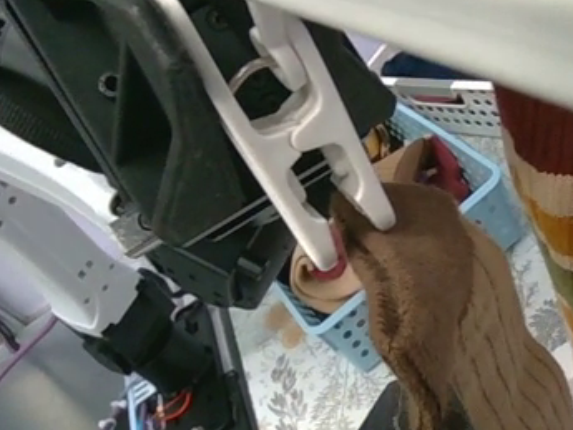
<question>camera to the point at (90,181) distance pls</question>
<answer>Close to 14.1 in.</answer>
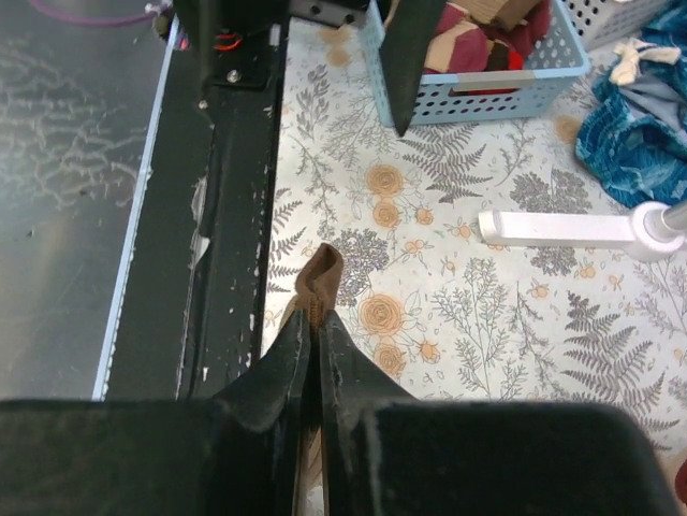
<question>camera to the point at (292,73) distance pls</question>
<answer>Close to 21.2 in.</answer>
